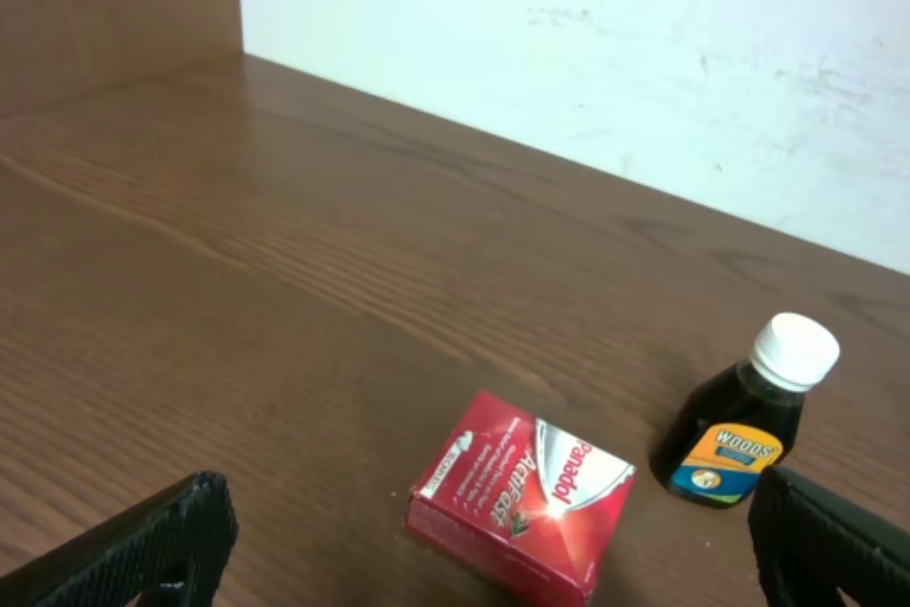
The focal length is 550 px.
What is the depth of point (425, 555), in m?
0.245
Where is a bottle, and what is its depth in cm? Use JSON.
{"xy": [732, 435], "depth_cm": 25.9}
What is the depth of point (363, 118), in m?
0.599
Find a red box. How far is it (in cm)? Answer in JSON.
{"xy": [518, 494], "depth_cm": 24.1}
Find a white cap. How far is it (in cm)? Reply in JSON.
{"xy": [796, 351], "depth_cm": 23.1}
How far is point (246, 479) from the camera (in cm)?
25.7
